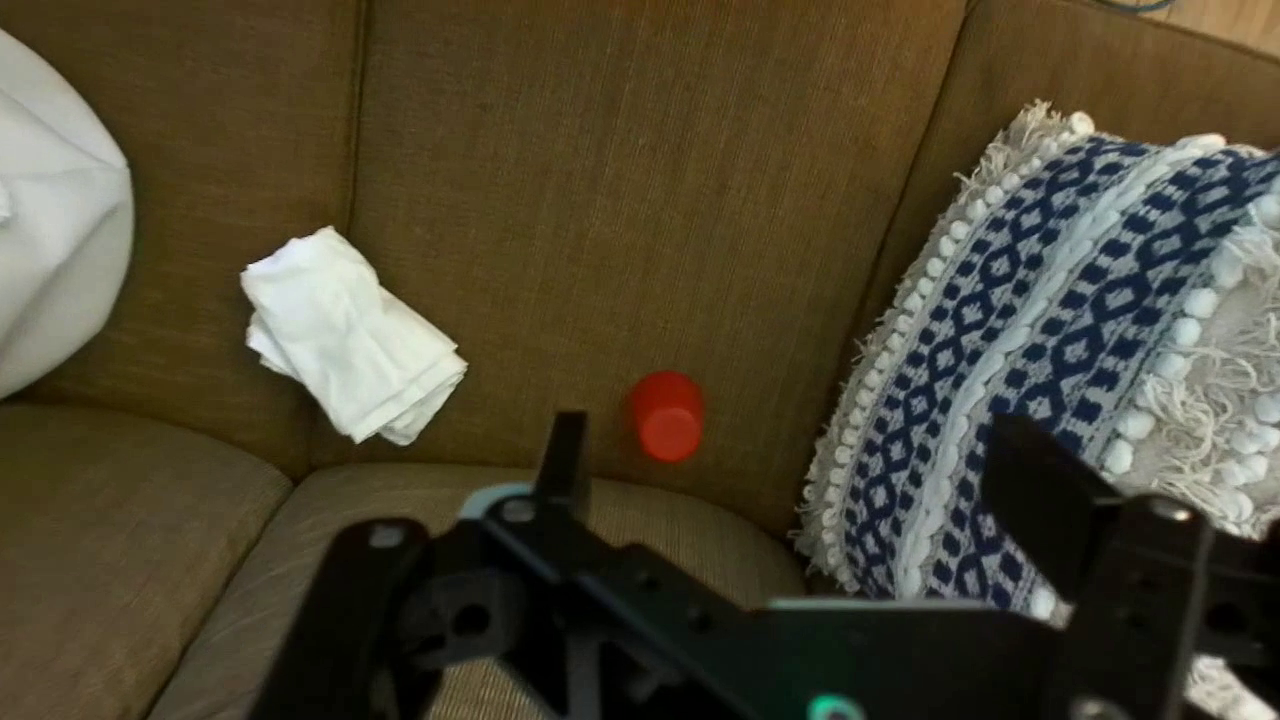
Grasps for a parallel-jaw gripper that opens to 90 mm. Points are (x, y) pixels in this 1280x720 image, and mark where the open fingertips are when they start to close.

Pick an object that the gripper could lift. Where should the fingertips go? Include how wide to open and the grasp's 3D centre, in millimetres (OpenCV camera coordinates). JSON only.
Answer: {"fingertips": [[627, 422], [710, 412]], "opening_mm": 80, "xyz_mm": [23, 52, 697]}

